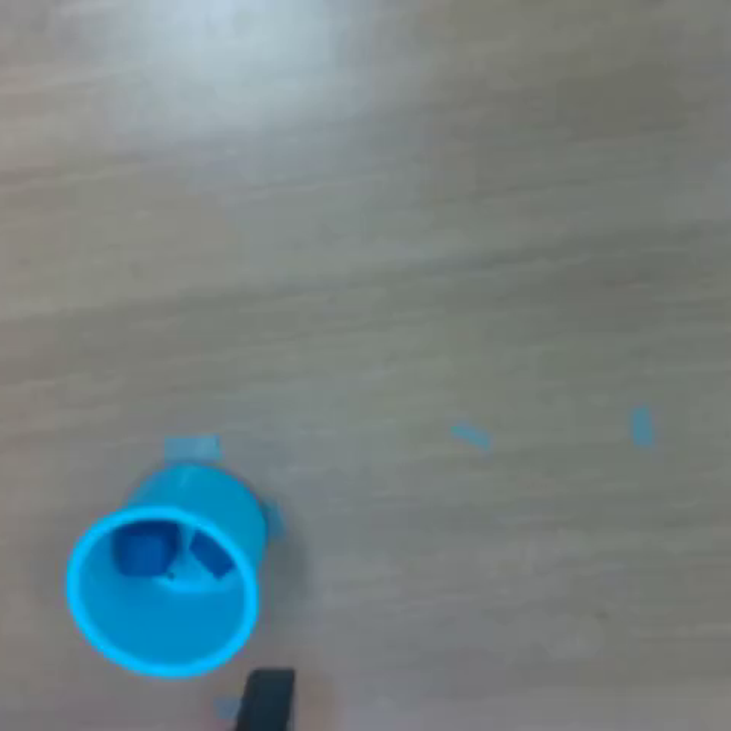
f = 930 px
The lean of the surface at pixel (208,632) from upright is 3°.
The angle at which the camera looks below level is 71°.
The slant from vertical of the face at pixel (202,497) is 8°.
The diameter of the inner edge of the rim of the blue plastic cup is 9 cm.
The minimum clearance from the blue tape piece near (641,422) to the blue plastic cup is 21 cm.
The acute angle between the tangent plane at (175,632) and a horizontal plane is 90°.
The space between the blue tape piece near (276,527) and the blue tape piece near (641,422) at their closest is 20 cm.
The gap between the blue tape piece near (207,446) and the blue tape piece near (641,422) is 23 cm.
